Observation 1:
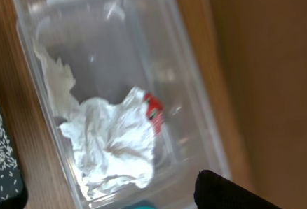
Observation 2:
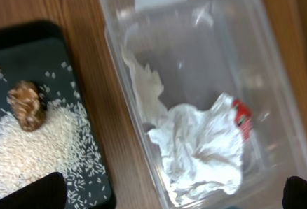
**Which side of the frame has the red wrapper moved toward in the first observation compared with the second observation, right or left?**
Left.

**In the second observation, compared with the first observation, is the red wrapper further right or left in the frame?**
Right.

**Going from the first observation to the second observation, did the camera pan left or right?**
Left.

